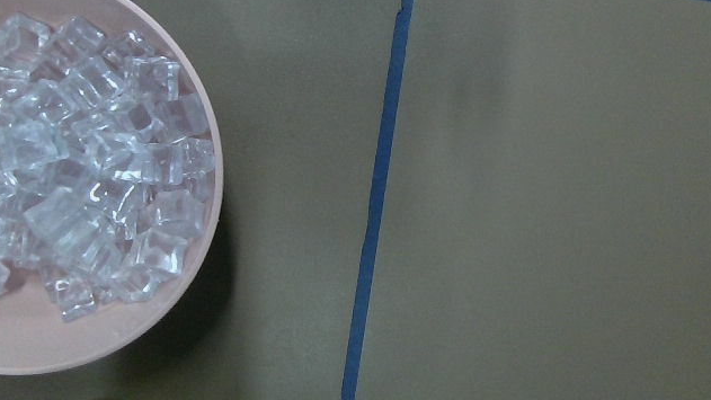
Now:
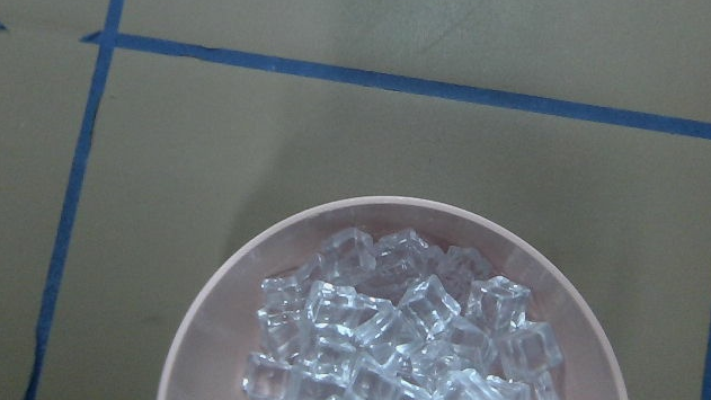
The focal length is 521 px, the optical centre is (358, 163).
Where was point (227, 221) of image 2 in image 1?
out of view
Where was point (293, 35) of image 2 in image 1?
out of view
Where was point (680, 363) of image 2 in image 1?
[356, 145]
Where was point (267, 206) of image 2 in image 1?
out of view
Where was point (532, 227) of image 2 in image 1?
[228, 30]
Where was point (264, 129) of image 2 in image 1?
out of view
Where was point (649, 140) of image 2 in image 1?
out of view
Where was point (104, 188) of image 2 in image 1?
out of view
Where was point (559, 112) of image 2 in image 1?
out of view
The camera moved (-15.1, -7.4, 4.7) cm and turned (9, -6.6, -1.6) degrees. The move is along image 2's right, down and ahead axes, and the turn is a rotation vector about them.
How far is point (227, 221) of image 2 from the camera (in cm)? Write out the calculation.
Same point in image 1: out of view, so can't triangulate
Estimated depth ≈ 33.2 cm
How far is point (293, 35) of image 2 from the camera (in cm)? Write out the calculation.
Same point in image 1: out of view, so can't triangulate
Estimated depth ≈ 34.1 cm
